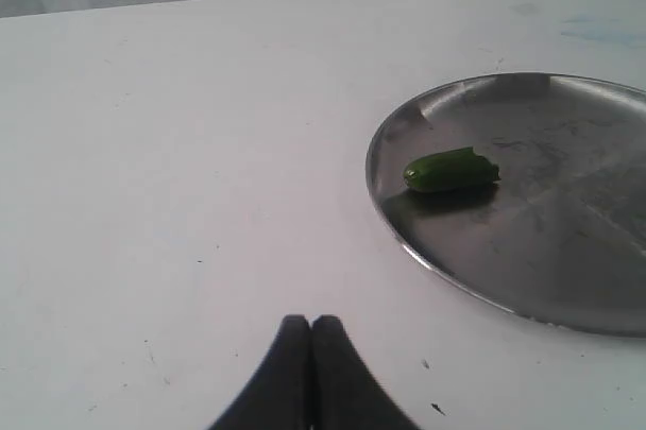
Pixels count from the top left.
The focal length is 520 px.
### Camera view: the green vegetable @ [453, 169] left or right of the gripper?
Right

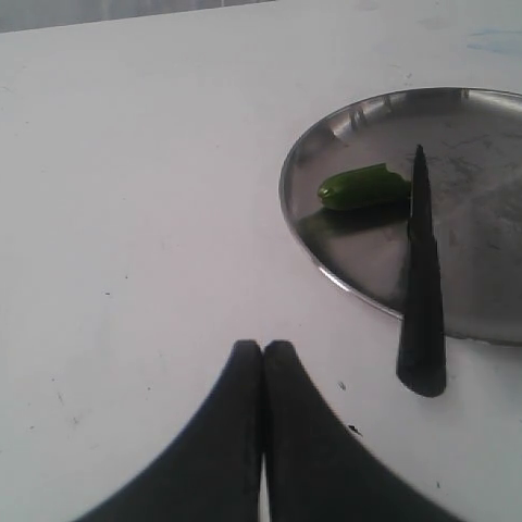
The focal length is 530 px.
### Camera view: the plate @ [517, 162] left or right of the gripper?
Right

